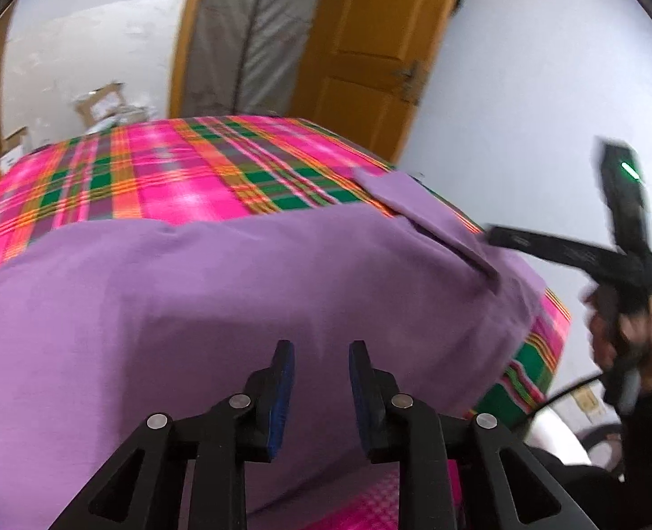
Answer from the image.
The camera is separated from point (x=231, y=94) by 1430 millimetres.
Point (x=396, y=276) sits 212 millimetres from the camera.
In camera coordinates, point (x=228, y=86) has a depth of 1376 millimetres.
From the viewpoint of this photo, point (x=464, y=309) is 213 millimetres away.
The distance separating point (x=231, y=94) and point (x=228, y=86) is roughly 64 millimetres.
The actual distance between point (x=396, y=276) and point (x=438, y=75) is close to 1290 millimetres.
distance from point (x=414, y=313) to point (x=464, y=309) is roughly 57 millimetres
